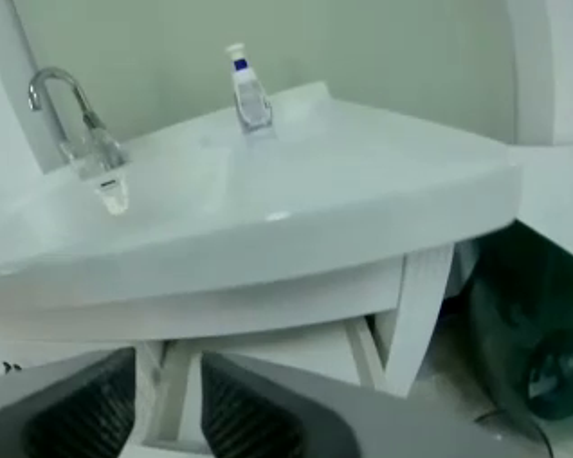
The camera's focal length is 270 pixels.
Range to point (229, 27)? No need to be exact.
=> I'd say 60 centimeters.
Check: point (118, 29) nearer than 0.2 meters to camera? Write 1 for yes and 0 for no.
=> 0
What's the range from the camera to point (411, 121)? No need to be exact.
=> The depth is 29 centimeters.
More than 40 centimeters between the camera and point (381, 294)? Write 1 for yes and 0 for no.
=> 0
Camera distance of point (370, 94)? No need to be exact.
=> Estimated at 75 centimeters.
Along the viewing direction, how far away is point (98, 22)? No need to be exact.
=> The camera is 50 centimeters from point (98, 22).
